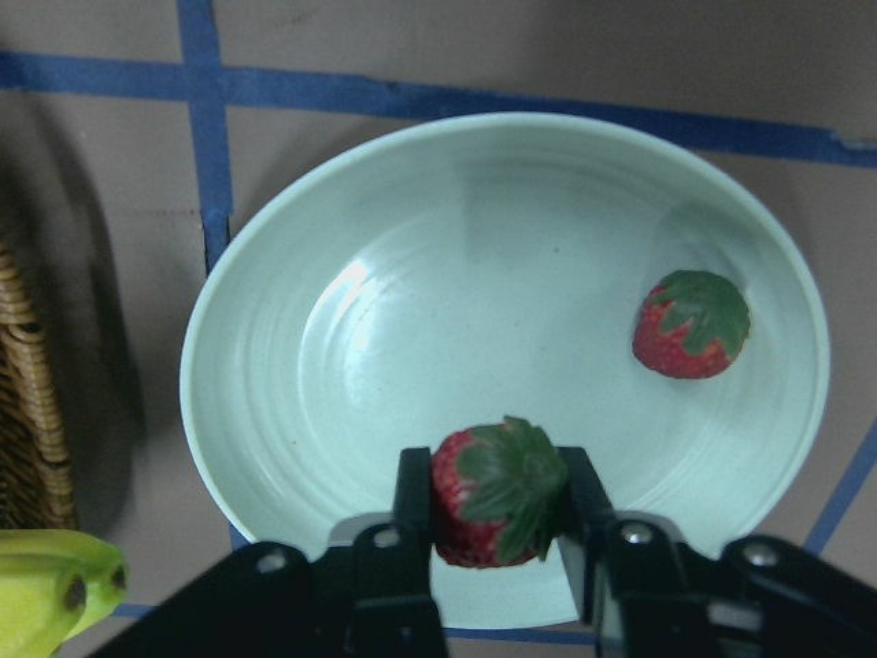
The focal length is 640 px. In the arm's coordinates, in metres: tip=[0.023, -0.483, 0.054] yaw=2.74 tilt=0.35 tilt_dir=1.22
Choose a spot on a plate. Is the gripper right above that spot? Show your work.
Plate: pixel (452, 277)
Spot straight below the gripper: (495, 482)
Gap right in the picture ≈ -0.009 m
Gap up in the picture ≈ 0.027 m
Picture right, in the arm's axes = (cos(yaw), sin(yaw)) = (cos(2.74), sin(2.74)) = (-0.920, 0.391)
Picture up, in the arm's axes = (-sin(yaw), cos(yaw)) = (-0.391, -0.920)
Move = gap right × picture right + gap up × picture up = -0.009 × (-0.920, 0.391) + 0.027 × (-0.391, -0.920) = (-0.002, -0.028) m
Goal = tip + move = (0.023, -0.483) + (-0.002, -0.028) = (0.021, -0.511) m
Distance to move = √((-0.002)² + (-0.028)²) = 0.028 m
Lined up (within 0.02 m)? 0.028 ≥ 0.02, so no
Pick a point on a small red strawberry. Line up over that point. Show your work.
Small red strawberry: pixel (692, 329)
Spot straight below the gripper: (495, 482)
Gap right in the picture ≈ 0.056 m
Gap up in the picture ≈ 0.022 m
Picture right, in the arm's axes = (cos(yaw), sin(yaw)) = (cos(2.74), sin(2.74)) = (-0.920, 0.391)
Picture up, in the arm's axes = (-sin(yaw), cos(yaw)) = (-0.391, -0.920)
Move = gap right × picture right + gap up × picture up = 0.056 × (-0.920, 0.391) + 0.022 × (-0.391, -0.920) = (-0.060, 0.002) m
Goal = tip + move = (0.023, -0.483) + (-0.060, 0.002) = (-0.037, -0.481) m
Distance to move = √((-0.060)² + 0.002²) = 0.060 m
Lined up to begin with (within 0.02 m)? 0.060 ≥ 0.02, so no
